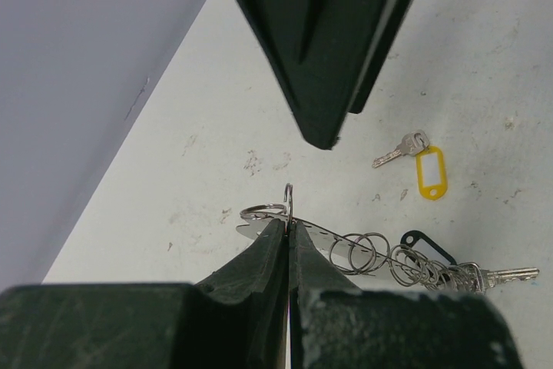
With col = int(2 * x / width), which index would the yellow tag at <429, 159> get, column 0 or column 1?
Answer:
column 1
If the photo were flipped horizontally, which side would the yellow tag at <429, 159> be on, right or left?
Answer:
left
